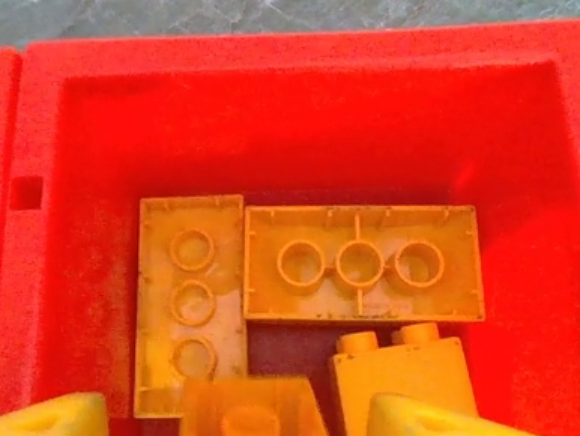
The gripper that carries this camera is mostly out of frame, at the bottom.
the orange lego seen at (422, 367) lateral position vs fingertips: 0.045 m to the right
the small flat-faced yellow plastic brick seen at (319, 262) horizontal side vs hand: right
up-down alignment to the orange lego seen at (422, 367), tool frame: 0.027 m down
